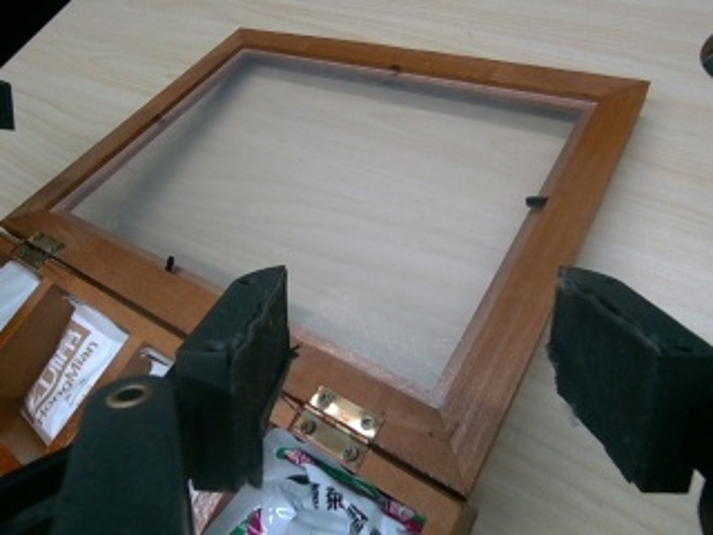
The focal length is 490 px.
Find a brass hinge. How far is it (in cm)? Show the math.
Pixel: (335, 424)
Endpoints: (302, 408), (369, 445)
Size in pixels = √((369 - 302)² + (445 - 408)²) = 77 px
Real size ≈ 2.4 cm
Distance from the camera = focal length · real size / size in pixels = 490 · 2.4 / 77 = 15.3 cm
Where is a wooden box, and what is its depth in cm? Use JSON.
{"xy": [413, 166], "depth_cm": 25.0}
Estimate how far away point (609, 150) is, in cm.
19.4
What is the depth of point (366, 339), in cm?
21.1
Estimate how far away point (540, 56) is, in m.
0.262
